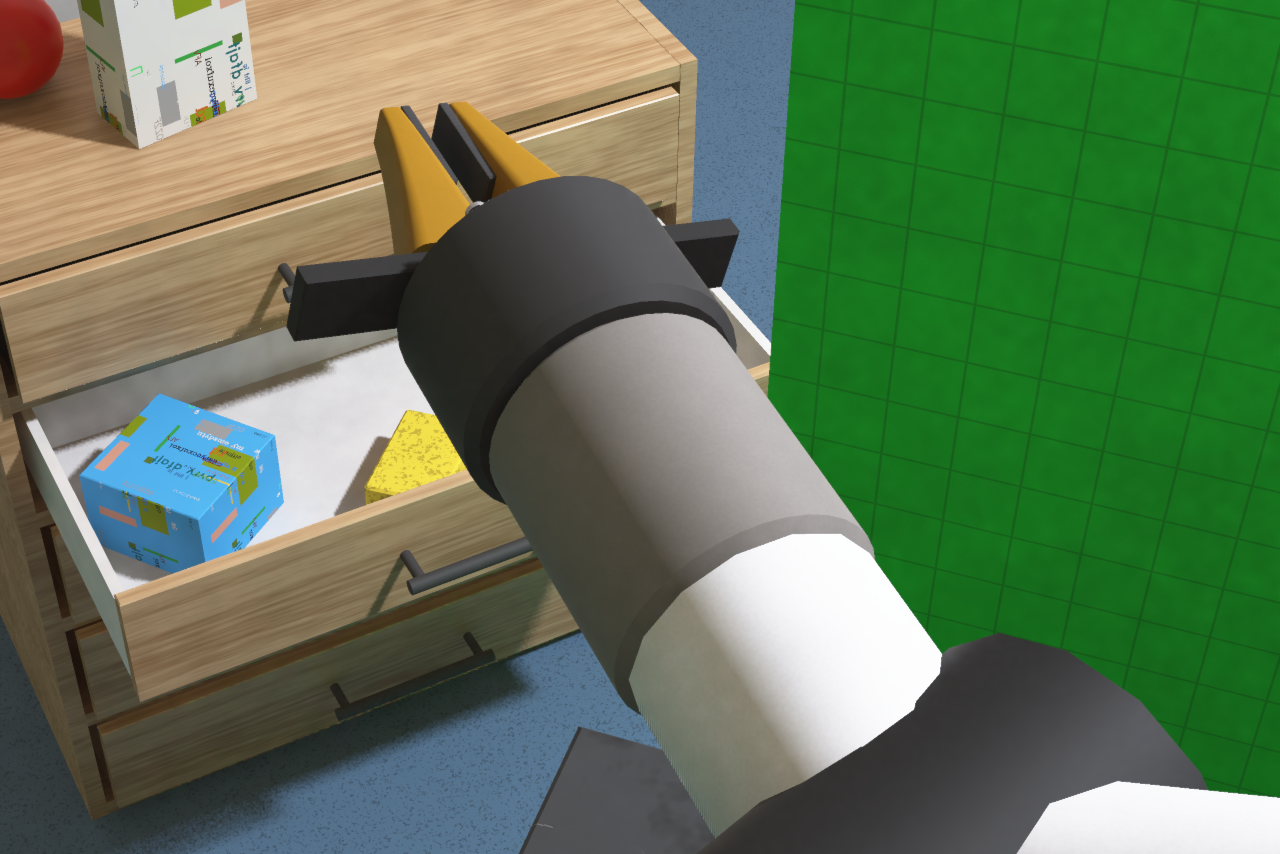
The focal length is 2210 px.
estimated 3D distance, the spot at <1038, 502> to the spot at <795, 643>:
26.1in
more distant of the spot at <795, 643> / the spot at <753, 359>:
the spot at <753, 359>
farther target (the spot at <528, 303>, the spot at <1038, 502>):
the spot at <1038, 502>
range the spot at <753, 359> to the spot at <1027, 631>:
22.8in
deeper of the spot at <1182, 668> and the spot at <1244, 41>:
the spot at <1182, 668>
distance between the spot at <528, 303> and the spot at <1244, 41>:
19.3in
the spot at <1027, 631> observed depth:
43.3in
